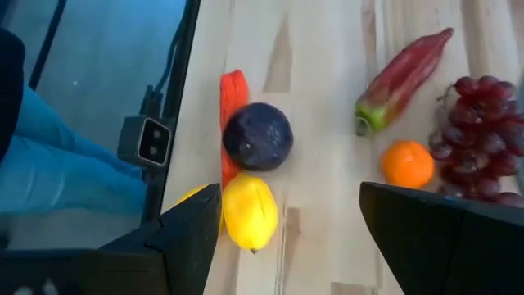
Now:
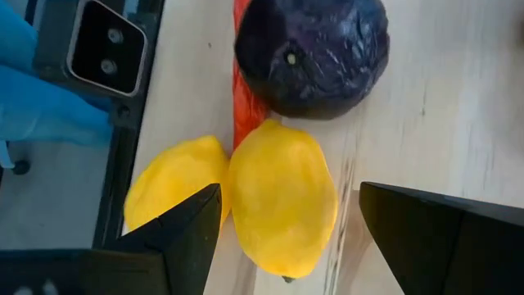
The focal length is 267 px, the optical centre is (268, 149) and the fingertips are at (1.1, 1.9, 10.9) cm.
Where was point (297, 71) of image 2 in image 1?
[251, 150]
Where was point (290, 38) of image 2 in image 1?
[247, 137]
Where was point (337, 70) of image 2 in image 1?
[268, 149]
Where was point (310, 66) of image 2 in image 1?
[256, 148]
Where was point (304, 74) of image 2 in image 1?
[254, 152]
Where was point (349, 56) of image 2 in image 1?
[272, 144]
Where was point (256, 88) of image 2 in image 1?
[233, 158]
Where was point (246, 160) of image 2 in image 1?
[229, 193]
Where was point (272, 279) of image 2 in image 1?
[246, 259]
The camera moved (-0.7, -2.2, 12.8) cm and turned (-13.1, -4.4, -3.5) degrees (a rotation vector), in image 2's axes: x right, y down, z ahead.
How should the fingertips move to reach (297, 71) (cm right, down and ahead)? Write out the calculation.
Match in image 1: (251, 150)
Lens distortion: small
Without the rotation = (251, 150) rotated by (13.1, 4.4, 3.5) degrees = (273, 88)
Disparity in x = 273 - 297 = -24 px
Pixels from centre = 273 - 268 = 5 px
Depth = (focal length · move right - pixels from centre · move ahead) / disparity = (267 · (-0.7) - 5 · 12.8) / (-24) = (-186.9 - 64) / (-24) = -250.9 / (-24) = 10.5 cm
Right of the camera = (x - centre x) · depth / focal length = (297 - 268) · 10.5 / 267 = 1.1 cm
Down from the camera = (y - centre y) · depth / focal length = (71 - 149) · 10.5 / 267 = -3.1 cm
From the fingertips = (right, down, depth) - fingertips = (1.1, -3.1, 10.5) - (1.1, 1.9, 10.9) = (0.0, -5.0, -0.4) cm
Between the fingers? no
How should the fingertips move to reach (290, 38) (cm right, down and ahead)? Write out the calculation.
Match in image 1: (247, 137)
Lens distortion: small
Without the rotation = (247, 137) rotated by (13.1, 4.4, 3.5) degrees = (270, 74)
Disparity in y = 74 - 38 = 36 px
Pixels from centre = 74 - 149 = -75 px
Depth = (focal length · move down - pixels from centre · move ahead) / disparity = (267 · (-2.2) - (-75) · 12.8) / 36 = (-587.4 - (-960)) / 36 = 372.6 / 36 = 10.4 cm
Right of the camera = (x - centre x) · depth / focal length = (290 - 268) · 10.4 / 267 = 0.9 cm
Down from the camera = (y - centre y) · depth / focal length = (38 - 149) · 10.4 / 267 = -4.3 cm
From the fingertips = (right, down, depth) - fingertips = (0.9, -4.3, 10.4) - (1.1, 1.9, 10.9) = (-0.2, -6.2, -0.5) cm
Between the fingers? no
